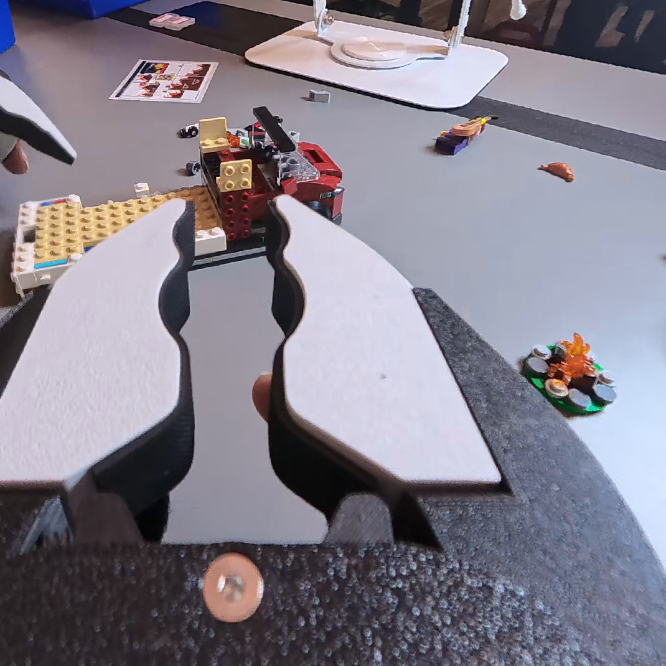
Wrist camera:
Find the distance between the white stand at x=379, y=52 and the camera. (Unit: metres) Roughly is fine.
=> 0.46
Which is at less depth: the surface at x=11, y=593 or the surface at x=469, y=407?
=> surface at x=11, y=593
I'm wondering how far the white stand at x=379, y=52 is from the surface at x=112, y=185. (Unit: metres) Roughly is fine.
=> 0.30
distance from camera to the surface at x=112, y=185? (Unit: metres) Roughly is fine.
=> 0.30
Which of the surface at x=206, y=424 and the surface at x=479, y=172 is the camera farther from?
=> surface at x=479, y=172
